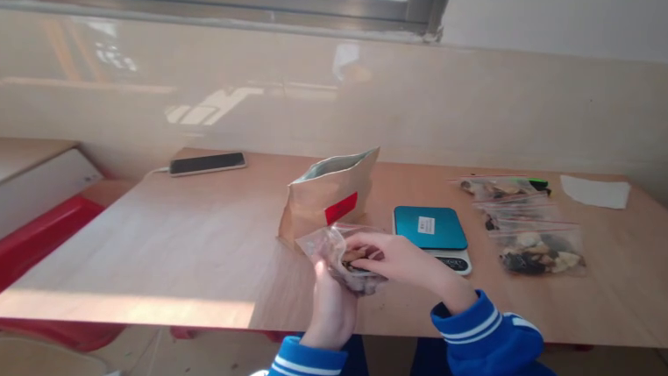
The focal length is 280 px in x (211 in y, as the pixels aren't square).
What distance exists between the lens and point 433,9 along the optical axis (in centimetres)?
45.6

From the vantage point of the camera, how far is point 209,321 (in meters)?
0.428

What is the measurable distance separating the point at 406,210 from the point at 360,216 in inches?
3.78

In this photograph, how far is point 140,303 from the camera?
453 millimetres

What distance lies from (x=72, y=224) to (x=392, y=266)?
0.837 m

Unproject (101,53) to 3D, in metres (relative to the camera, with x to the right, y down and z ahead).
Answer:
(-1.109, -0.875, 1.520)

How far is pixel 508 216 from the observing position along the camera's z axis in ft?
1.699

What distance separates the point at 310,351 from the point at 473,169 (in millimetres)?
642

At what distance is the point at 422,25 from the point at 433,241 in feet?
1.718

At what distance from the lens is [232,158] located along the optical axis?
29.85 inches

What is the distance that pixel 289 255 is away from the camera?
512mm

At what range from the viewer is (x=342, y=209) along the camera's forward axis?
472 millimetres

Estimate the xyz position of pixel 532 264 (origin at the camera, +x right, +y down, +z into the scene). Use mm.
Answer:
(342, 177, 442)

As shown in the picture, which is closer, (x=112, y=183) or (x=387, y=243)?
(x=387, y=243)

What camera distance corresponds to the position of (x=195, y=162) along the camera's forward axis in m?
0.728

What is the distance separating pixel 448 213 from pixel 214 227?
1.496 ft

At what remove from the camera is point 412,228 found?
1.679ft

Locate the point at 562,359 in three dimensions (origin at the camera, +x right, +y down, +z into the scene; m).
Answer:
(0.714, 0.713, 0.801)

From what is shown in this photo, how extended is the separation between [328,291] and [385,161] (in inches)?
20.86
